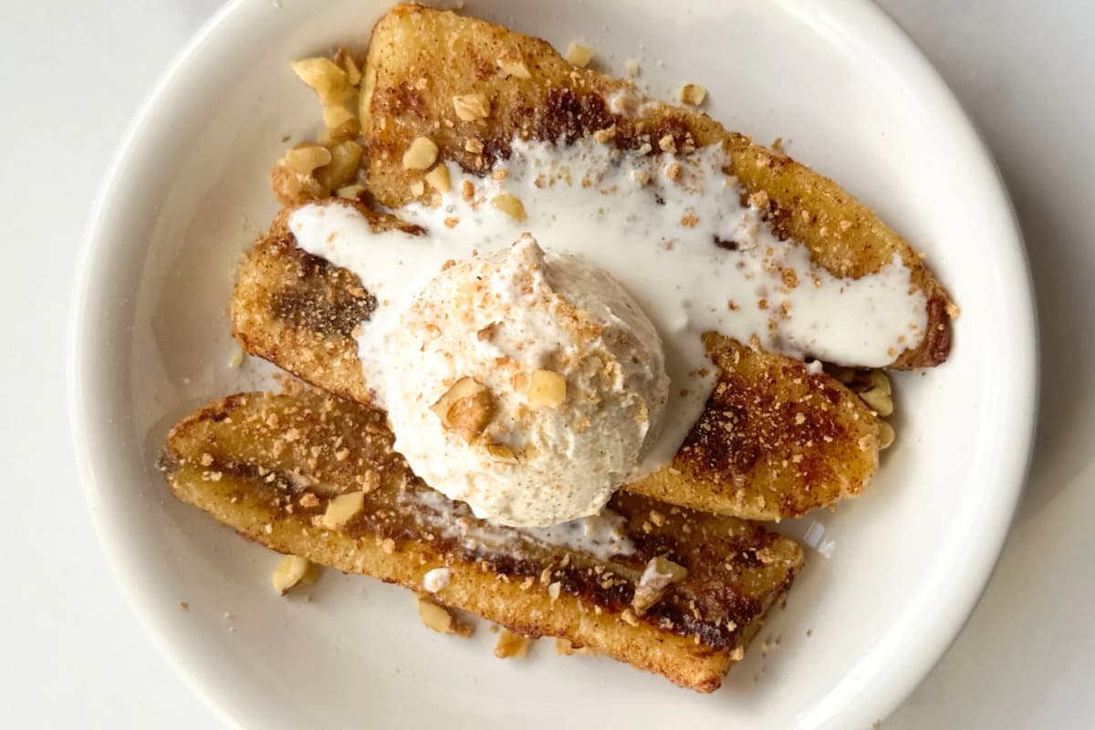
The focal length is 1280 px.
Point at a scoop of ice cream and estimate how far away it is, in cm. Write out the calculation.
Position in the image: (526, 384)
Edge pixels: (407, 307), (640, 459)
Span in pixels = √((640 − 407)² + (459 − 307)²) = 278 px
Physical span ≈ 4.9 cm
Distance = focal length × physical span / span in pixels = 1280 × 4.9 / 278 = 22.6 cm
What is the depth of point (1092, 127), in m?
0.262
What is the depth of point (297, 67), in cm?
25.4
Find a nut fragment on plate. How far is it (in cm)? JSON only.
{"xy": [465, 408], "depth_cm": 21.9}
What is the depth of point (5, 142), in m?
0.288
